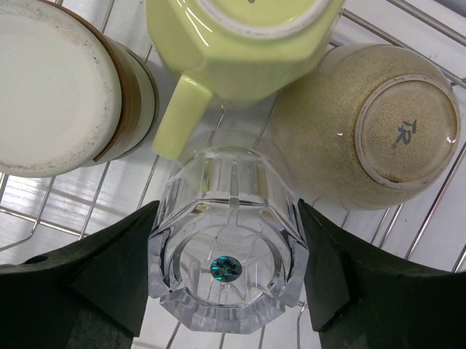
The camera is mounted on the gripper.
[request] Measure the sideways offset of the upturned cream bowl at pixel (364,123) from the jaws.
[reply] right: 66 mm
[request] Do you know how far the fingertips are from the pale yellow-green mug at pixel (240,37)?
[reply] 88 mm
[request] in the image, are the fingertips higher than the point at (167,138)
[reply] no
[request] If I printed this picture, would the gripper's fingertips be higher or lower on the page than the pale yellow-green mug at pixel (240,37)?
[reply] lower
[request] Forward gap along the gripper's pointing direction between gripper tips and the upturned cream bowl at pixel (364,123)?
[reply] 26 mm
